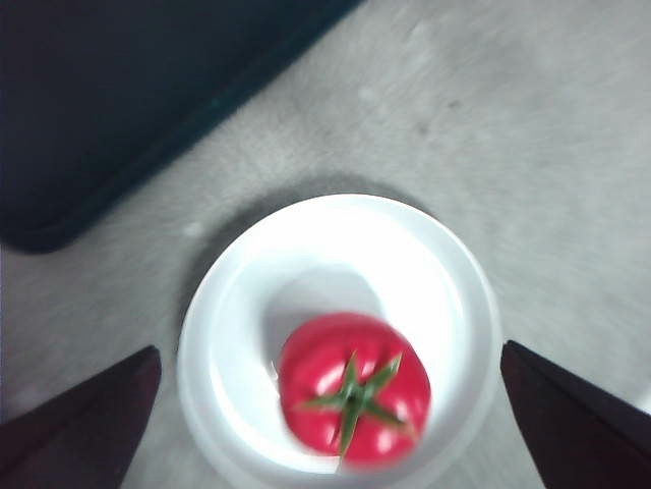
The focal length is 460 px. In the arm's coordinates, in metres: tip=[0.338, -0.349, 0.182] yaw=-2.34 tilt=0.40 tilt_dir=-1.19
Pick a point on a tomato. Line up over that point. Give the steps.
Tomato: at (354, 388)
Where the gripper would land: (292, 296)
Offset right in the picture ≈ 0.026 m
Offset up in the picture ≈ -0.039 m
Picture right, in the arm's axes = (cos(yaw), sin(yaw)) = (cos(-2.34), sin(-2.34)) = (-0.696, -0.718)
Picture up, in the arm's axes = (-sin(yaw), cos(yaw)) = (0.718, -0.696)
Move = offset right × picture right + offset up × picture up = 0.026 × (-0.696, -0.718) + (-0.039) × (0.718, -0.696) = (-0.046, 0.008) m
Goal = tip + move = (0.338, -0.349) + (-0.046, 0.008) = (0.292, -0.341) m
Distance to move = √((-0.046)² + 0.008²) = 0.047 m
Lined up before moving (within 0.02 m)? 0.047 ≥ 0.02, so no
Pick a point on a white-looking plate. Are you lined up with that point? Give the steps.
White-looking plate: at (447, 266)
Where the gripper would land: (292, 296)
Offset right in the picture ≈ 0.094 m
Offset up in the picture ≈ 0.017 m
Picture right, in the arm's axes = (cos(yaw), sin(yaw)) = (cos(-2.34), sin(-2.34)) = (-0.696, -0.718)
Picture up, in the arm's axes = (-sin(yaw), cos(yaw)) = (0.718, -0.696)
Move = offset right × picture right + offset up × picture up = 0.094 × (-0.696, -0.718) + 0.017 × (0.718, -0.696) = (-0.053, -0.079) m
Goal = tip + move = (0.338, -0.349) + (-0.053, -0.079) = (0.285, -0.428) m
Distance to move = √((-0.053)² + (-0.079)²) = 0.095 m
Lined up (within 0.02 m)? 0.095 ≥ 0.02, so no
